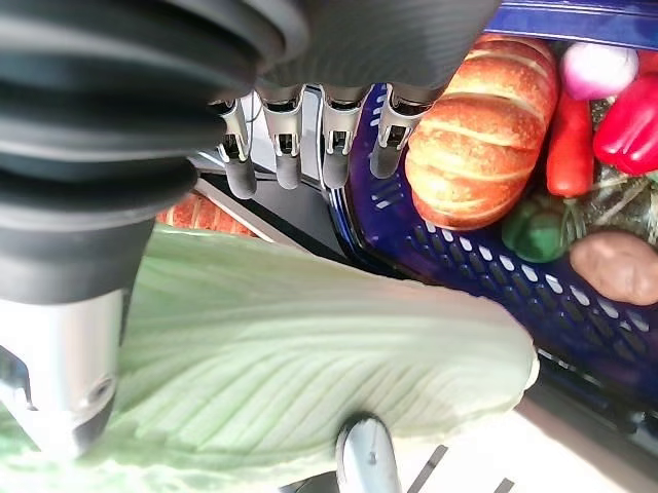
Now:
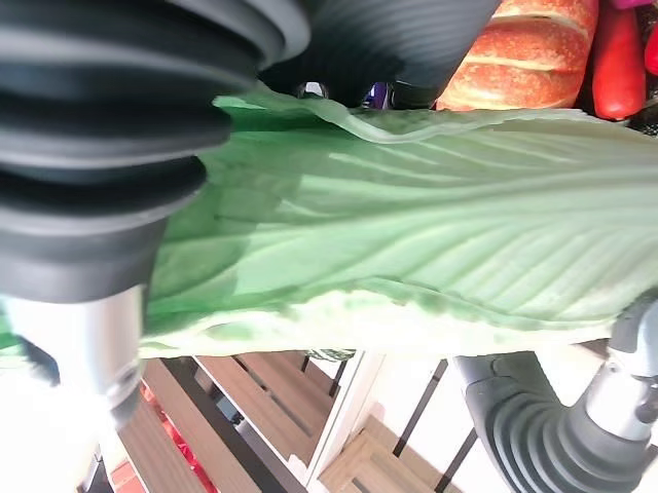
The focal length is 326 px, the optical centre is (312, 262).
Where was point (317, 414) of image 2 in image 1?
hidden
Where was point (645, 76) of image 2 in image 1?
[593, 162]
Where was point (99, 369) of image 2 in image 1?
on the gripper
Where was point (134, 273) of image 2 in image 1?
on the gripper
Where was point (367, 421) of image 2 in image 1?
hidden
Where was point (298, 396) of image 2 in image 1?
hidden
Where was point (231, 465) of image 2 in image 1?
out of view
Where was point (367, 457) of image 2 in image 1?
out of view
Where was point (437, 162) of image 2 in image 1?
moved
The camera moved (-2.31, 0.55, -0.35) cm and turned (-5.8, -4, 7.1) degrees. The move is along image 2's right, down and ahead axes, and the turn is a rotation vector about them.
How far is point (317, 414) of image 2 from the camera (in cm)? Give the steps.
In image 1: hidden, so can't triangulate
Depth ≈ 59.9 cm
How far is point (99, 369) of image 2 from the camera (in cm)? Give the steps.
In image 1: it moves with the camera, so can't triangulate
Depth ≈ 6.5 cm
